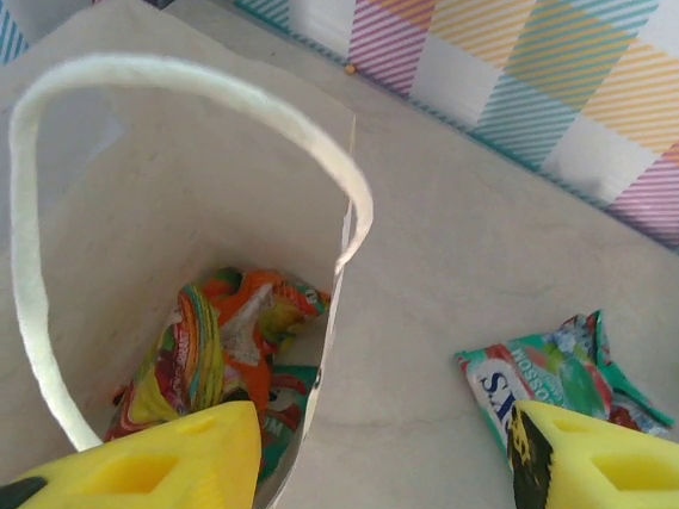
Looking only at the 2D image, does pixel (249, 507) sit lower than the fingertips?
yes

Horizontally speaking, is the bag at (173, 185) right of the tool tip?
no

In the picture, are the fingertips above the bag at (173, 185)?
no

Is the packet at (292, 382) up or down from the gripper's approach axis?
down

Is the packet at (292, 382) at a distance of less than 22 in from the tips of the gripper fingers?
yes

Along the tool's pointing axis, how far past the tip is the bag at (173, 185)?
19.0 cm

